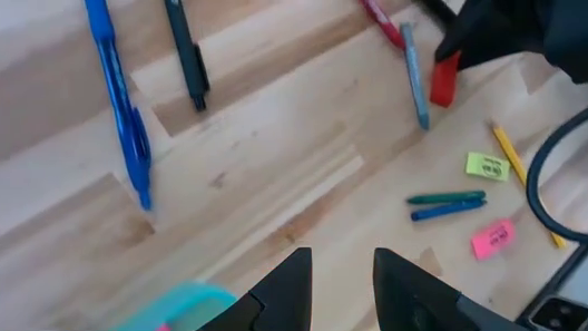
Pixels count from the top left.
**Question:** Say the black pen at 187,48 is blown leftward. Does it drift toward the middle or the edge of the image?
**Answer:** the edge

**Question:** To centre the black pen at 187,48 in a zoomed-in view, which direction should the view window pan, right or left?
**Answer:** left

